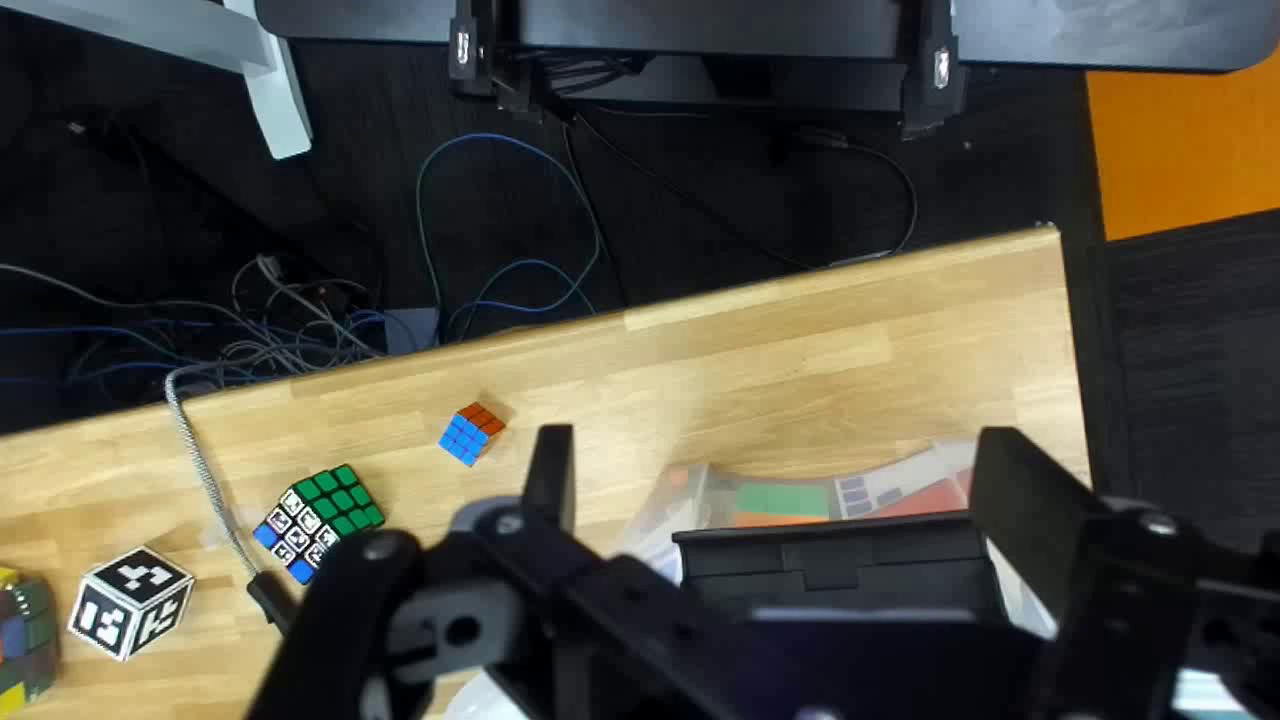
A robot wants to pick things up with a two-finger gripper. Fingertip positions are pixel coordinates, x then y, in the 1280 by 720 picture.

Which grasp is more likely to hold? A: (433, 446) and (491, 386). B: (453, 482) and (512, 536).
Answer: A

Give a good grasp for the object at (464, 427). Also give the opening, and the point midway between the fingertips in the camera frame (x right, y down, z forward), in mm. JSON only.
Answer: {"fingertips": [[448, 408], [505, 452]], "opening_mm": 52, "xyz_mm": [-118, 48, 532]}

